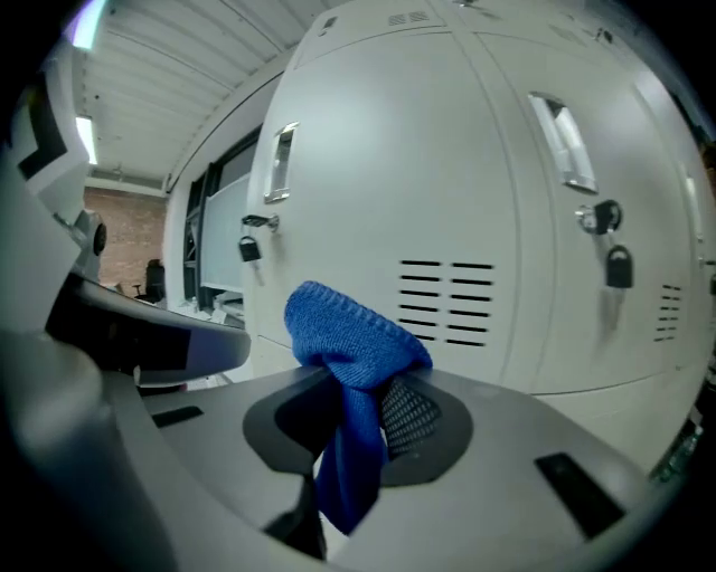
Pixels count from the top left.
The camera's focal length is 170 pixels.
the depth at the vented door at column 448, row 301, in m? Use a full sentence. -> Measured from the camera, the vented door at column 448, row 301 is 0.109 m away.
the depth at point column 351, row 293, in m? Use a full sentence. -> Measured from the camera, point column 351, row 293 is 0.137 m away.
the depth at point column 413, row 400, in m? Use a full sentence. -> Measured from the camera, point column 413, row 400 is 0.063 m away.
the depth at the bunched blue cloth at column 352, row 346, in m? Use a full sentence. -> Measured from the camera, the bunched blue cloth at column 352, row 346 is 0.079 m away.
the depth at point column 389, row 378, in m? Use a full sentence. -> Measured from the camera, point column 389, row 378 is 0.078 m away.
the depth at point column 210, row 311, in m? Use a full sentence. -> Measured from the camera, point column 210, row 311 is 1.837 m away.
